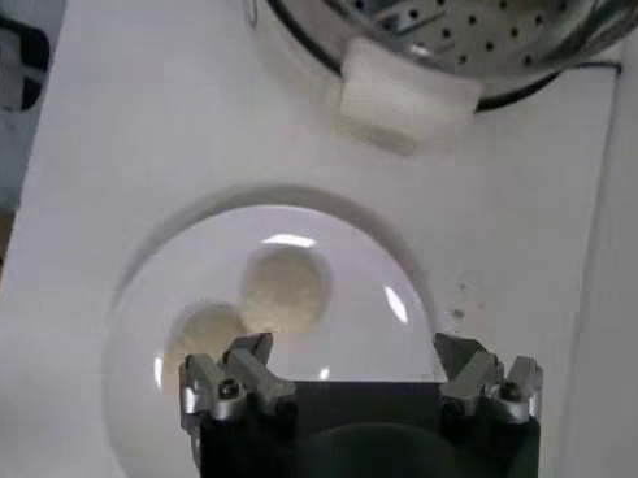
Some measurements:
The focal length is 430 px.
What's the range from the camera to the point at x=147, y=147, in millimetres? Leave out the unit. 416
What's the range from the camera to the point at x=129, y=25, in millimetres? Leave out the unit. 417
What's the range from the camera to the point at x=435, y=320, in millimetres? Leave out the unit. 450
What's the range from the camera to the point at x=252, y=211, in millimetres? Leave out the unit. 401
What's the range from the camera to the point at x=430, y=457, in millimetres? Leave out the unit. 123
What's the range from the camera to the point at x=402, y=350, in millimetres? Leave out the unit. 432
